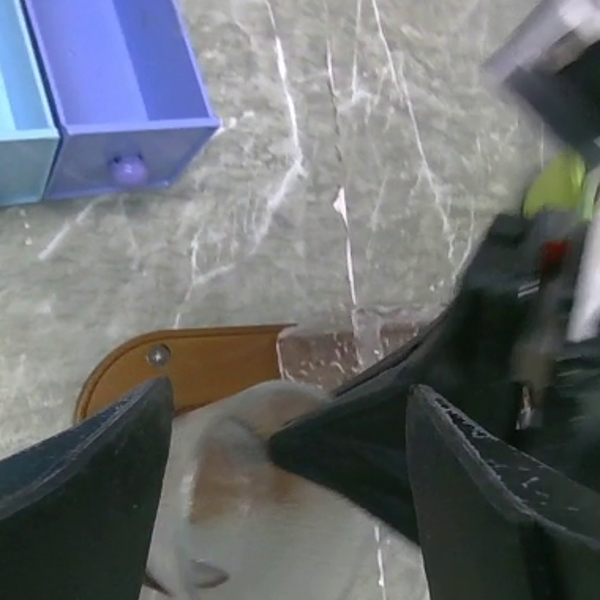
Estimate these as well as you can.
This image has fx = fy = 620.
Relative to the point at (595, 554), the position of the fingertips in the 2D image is higher.
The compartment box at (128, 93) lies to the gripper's left.
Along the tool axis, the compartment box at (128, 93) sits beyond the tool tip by 25 cm.
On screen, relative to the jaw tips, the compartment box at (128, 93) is higher.
